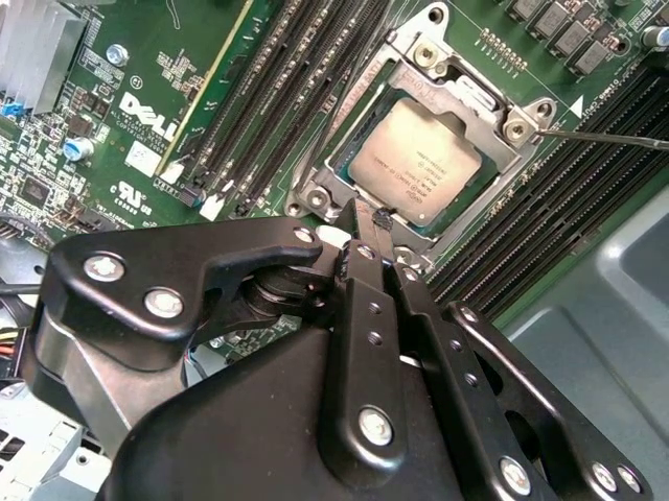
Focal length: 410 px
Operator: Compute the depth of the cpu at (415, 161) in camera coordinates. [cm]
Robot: 17cm
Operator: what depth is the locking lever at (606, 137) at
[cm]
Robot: 13cm
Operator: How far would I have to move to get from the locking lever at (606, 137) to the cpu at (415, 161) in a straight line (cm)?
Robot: 6cm
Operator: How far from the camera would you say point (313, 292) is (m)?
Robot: 0.11m
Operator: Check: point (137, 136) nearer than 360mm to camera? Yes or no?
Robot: Yes
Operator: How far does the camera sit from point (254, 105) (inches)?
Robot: 6in
